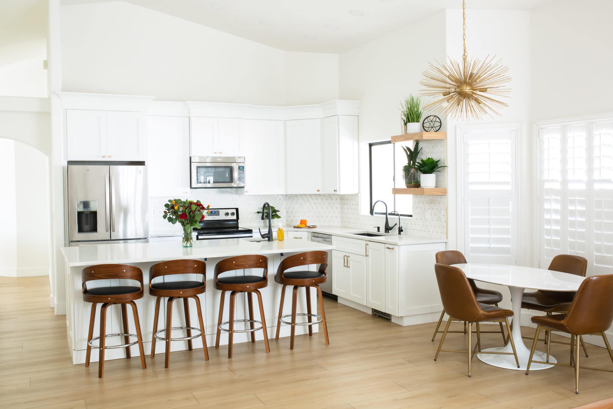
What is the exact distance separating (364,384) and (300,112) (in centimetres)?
434

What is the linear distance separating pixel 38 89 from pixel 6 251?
3.03 meters

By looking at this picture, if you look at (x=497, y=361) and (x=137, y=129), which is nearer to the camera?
(x=497, y=361)

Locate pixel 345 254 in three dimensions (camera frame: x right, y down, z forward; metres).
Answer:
(0.48, 0.62, 6.23)

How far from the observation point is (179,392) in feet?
12.0

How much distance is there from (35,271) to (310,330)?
6463mm

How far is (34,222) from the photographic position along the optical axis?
9.16 metres

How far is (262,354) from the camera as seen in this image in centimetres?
451

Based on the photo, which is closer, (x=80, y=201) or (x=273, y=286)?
(x=273, y=286)

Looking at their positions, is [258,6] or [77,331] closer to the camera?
[77,331]

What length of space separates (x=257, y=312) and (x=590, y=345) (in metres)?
3.17

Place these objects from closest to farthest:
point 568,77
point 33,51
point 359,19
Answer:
point 568,77 → point 359,19 → point 33,51

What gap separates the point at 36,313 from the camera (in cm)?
627

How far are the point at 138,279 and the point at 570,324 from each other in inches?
132

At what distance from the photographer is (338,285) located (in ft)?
21.2

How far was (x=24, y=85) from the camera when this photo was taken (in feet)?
30.1

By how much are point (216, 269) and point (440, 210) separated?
101 inches

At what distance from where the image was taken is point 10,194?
9.19m

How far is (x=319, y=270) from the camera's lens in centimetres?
490

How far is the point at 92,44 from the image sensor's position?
6523 mm

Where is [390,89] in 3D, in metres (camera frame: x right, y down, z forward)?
(1.05, -1.43, 6.22)

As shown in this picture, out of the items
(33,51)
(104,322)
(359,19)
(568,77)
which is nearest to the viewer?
(104,322)

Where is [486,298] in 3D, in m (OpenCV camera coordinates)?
(1.64, 0.86, 4.56)
